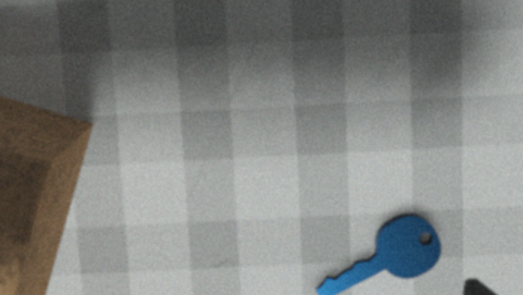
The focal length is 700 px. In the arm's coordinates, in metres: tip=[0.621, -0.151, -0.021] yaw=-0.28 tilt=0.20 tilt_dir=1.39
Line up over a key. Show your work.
Key: at (390, 255)
Where the gripper would land: (226, 215)
Error right in the image ≈ 0.049 m
Error up in the image ≈ -0.011 m
Image right, in the arm's axes = (cos(yaw), sin(yaw)) = (cos(-0.28), sin(-0.28)) = (0.961, -0.276)
Image up, in the arm's axes = (-sin(yaw), cos(yaw)) = (0.276, 0.961)
Move = error right * image right + error up * image up = 0.049 * (0.961, -0.276) + (-0.011) * (0.276, 0.961) = (0.044, -0.024) m
New position = tip + move = (0.621, -0.151) + (0.044, -0.024) = (0.665, -0.175) m
Length of the move = sqrt(0.044^2 + (-0.024)^2) = 0.050 m
Lined up to begin with (within 0.02 m)? 0.050 >= 0.02, so no
